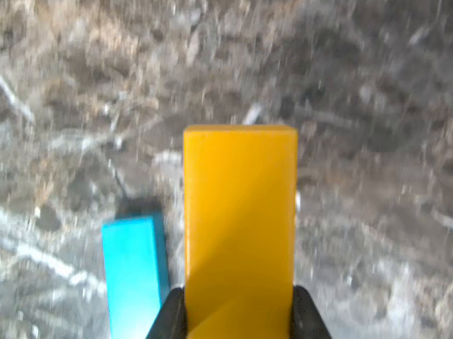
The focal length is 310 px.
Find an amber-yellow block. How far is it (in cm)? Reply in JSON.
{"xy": [238, 160], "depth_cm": 7.4}
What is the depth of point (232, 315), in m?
0.077
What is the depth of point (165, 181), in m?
0.175
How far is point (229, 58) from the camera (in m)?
0.174
